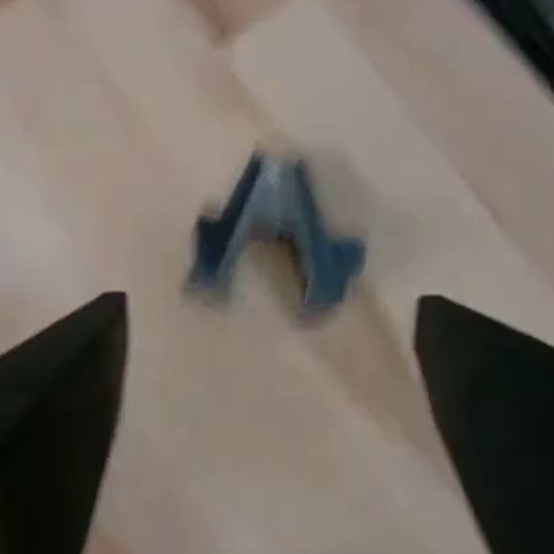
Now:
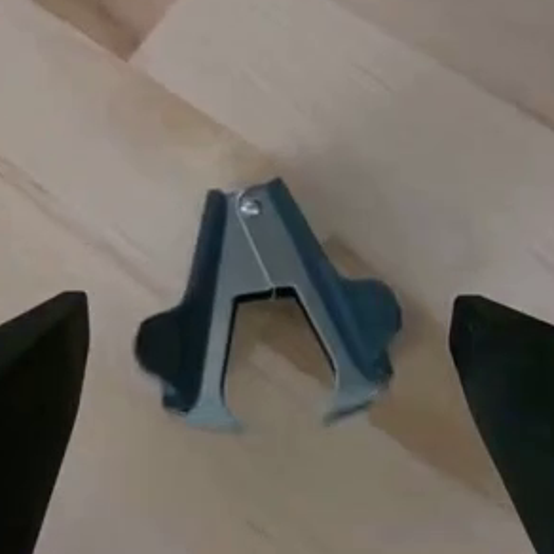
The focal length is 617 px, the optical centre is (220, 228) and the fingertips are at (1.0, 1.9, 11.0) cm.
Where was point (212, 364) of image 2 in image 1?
[226, 264]
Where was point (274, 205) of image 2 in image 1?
[296, 177]
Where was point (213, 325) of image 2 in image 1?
[233, 240]
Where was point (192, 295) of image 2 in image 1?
[226, 215]
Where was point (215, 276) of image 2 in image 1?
[242, 211]
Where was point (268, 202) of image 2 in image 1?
[293, 173]
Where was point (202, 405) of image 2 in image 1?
[213, 286]
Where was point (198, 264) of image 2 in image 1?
[234, 197]
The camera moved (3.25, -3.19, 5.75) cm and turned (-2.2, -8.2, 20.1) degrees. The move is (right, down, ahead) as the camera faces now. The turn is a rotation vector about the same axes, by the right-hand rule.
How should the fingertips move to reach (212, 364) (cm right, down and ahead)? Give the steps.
Same point in image 1: (226, 264)
Lens distortion: small
With the camera's turn undone = (226, 264) rotated by (2.2, 8.2, -20.1) degrees = (321, 221)
Disparity in y = 221 - 364 = -143 px
Pixels from centre = 221 - 228 = -7 px
Depth = (focal length · move down - pixels from centre · move ahead) / disparity = (617 · (-3.19) - (-7) · 5.75) / (-143) = (-1968.23 - (-40.25)) / (-143) = -1927.98 / (-143) = 13.5 cm
Right of the camera = (x - centre x) · depth / focal length = (212 - 220) · 13.5 / 617 = -0.2 cm
Down from the camera = (y - centre y) · depth / focal length = (364 - 228) · 13.5 / 617 = 3.0 cm
From the fingertips = (right, down, depth) - fingertips = (-0.2, 3.0, 13.5) - (1.0, 1.9, 11.0) = (-1.2, 1.1, 2.5) cm
Between the fingers? no
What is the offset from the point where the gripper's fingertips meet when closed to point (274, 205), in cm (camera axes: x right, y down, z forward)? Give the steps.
Same point in image 1: (296, 177)
Lens distortion: small
With the camera's turn undone = (296, 177) rotated by (2.2, 8.2, -20.1) degrees = (359, 112)
Disparity in y = 112 - 205 = -93 px
Pixels from centre = 112 - 228 = -116 px
Depth = (focal length · move down - pixels from centre · move ahead) / disparity = (617 · (-3.19) - (-116) · 5.75) / (-93) = (-1968.23 - (-667)) / (-93) = -1301.23 / (-93) = 14.0 cm
Right of the camera = (x - centre x) · depth / focal length = (274 - 220) · 14.0 / 617 = 1.2 cm
Down from the camera = (y - centre y) · depth / focal length = (205 - 228) · 14.0 / 617 = -0.5 cm
From the fingertips = (right, down, depth) - fingertips = (1.2, -0.5, 14.0) - (1.0, 1.9, 11.0) = (0.2, -2.4, 3.0) cm
Between the fingers? no
